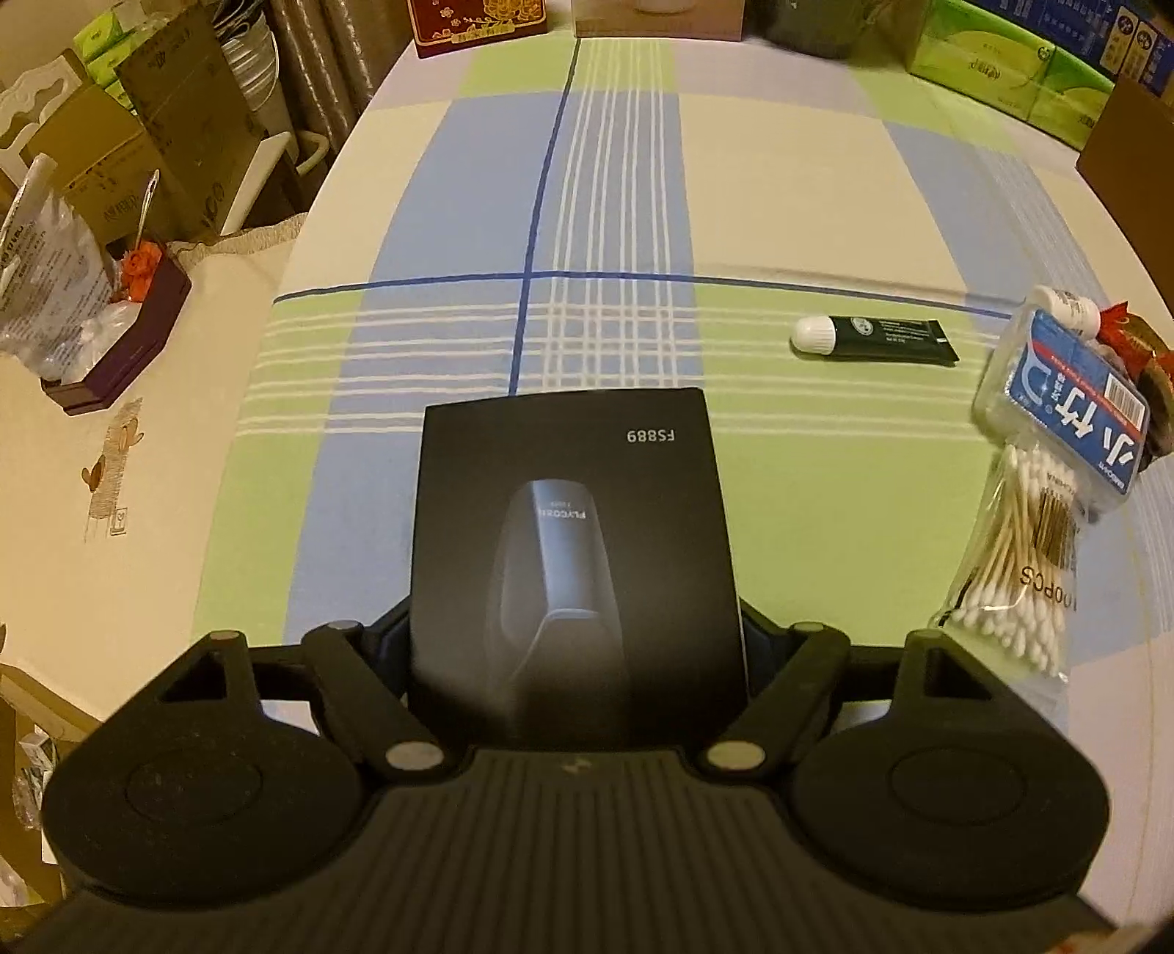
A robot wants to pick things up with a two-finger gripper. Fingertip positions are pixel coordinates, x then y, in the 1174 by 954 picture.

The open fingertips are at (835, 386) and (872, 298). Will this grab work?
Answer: Yes

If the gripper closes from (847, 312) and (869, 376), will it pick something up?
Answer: Yes

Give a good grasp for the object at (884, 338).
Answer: [[853, 301], [893, 387]]

